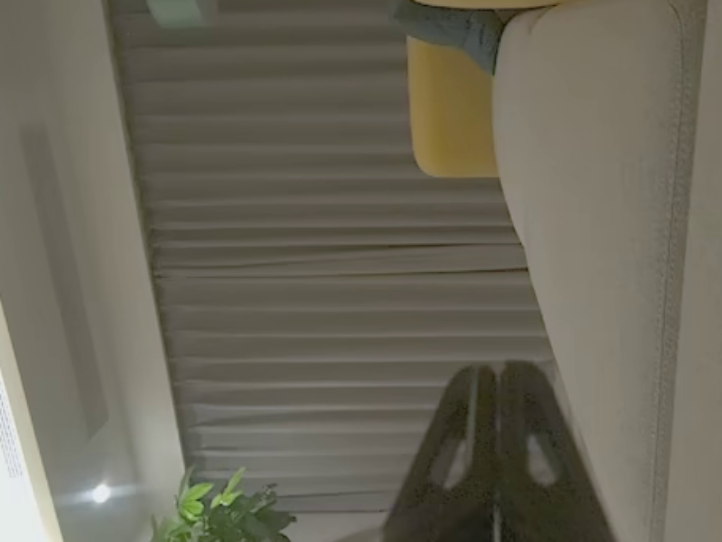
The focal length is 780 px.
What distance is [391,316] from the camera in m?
4.101

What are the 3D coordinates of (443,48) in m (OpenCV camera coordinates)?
(0.277, -0.736, 2.626)

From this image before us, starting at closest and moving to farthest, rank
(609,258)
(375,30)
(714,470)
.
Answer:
(714,470) < (609,258) < (375,30)

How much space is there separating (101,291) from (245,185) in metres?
0.936

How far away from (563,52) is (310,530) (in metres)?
3.744

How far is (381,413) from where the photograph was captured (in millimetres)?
4299

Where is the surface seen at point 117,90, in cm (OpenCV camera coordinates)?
(-109.3, -81.8, 386.3)

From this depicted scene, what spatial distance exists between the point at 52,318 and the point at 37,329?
0.470ft

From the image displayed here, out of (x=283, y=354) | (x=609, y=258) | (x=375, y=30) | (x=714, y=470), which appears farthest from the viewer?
(x=283, y=354)

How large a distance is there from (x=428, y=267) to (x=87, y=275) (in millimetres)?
1705

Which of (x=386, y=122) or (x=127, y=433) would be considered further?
(x=127, y=433)

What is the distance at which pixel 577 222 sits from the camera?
2.855 feet

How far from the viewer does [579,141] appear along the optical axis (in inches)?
34.26

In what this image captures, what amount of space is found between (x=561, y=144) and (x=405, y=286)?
10.031ft

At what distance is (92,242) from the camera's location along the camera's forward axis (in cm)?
412.7

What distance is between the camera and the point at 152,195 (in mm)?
4074

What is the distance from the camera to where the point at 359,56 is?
3.729 m

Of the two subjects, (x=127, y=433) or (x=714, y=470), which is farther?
(x=127, y=433)

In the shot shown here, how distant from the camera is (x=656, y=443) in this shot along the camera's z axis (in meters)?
0.647

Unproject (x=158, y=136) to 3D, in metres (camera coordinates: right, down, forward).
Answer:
(-0.943, -0.633, 3.978)

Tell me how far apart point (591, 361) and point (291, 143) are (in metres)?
3.240

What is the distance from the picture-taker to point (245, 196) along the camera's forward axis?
157.72 inches
